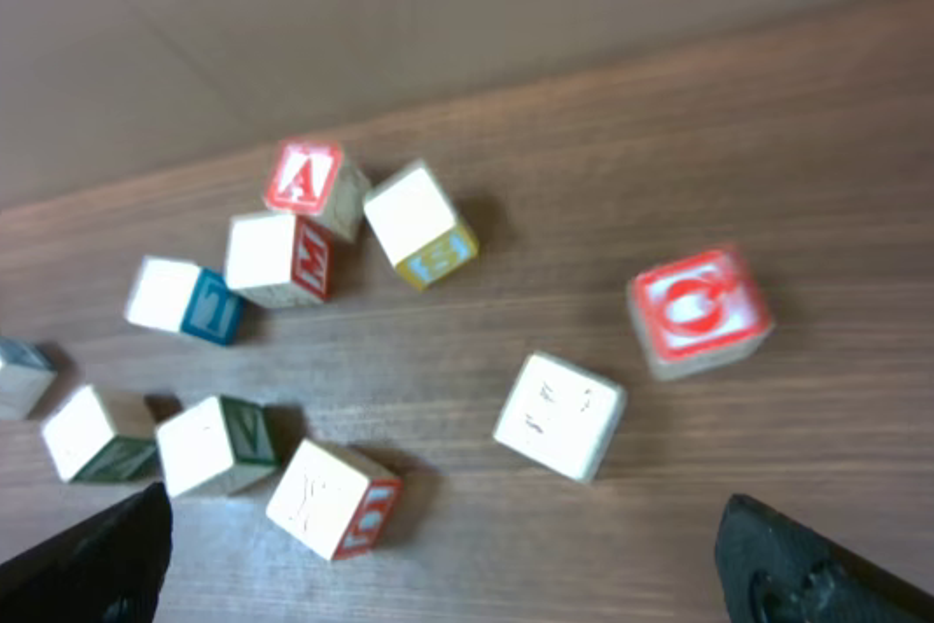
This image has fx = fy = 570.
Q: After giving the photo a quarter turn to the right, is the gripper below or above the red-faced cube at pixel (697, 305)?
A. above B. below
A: A
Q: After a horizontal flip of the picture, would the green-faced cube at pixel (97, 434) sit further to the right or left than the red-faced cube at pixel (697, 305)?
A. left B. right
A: B
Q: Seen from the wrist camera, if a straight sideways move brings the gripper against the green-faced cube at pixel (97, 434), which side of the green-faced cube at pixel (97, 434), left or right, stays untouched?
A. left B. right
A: A
